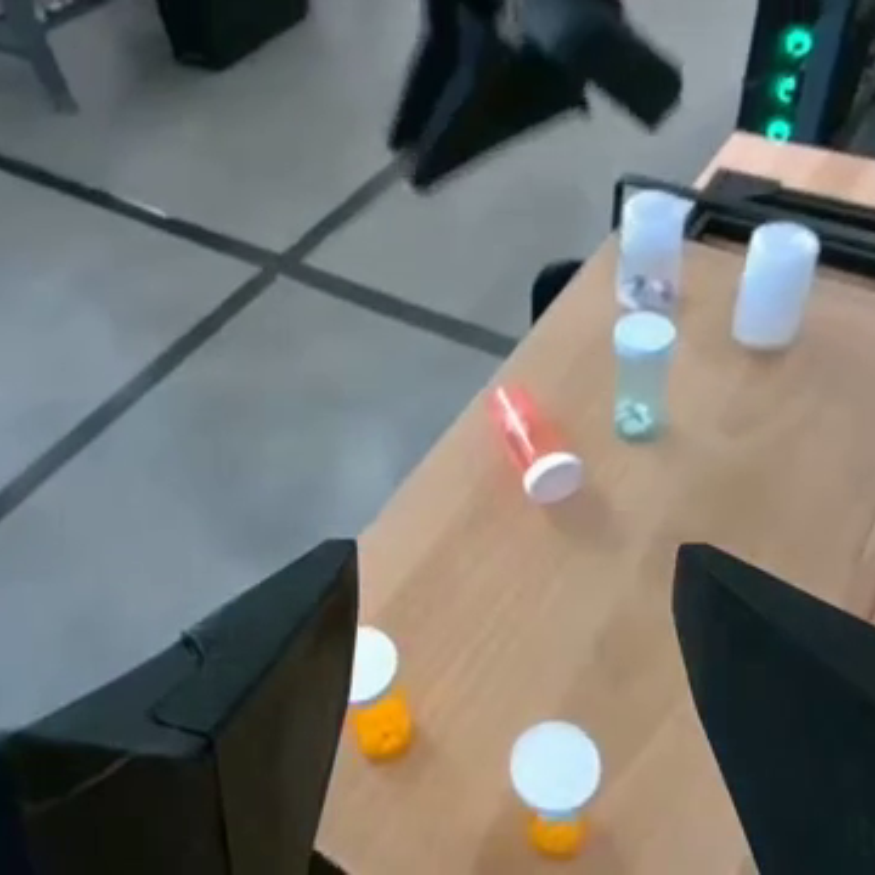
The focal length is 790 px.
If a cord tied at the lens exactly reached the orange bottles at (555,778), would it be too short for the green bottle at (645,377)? yes
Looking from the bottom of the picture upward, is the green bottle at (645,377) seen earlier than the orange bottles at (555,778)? no
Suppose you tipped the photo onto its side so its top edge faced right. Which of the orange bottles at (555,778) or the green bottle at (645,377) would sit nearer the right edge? the green bottle
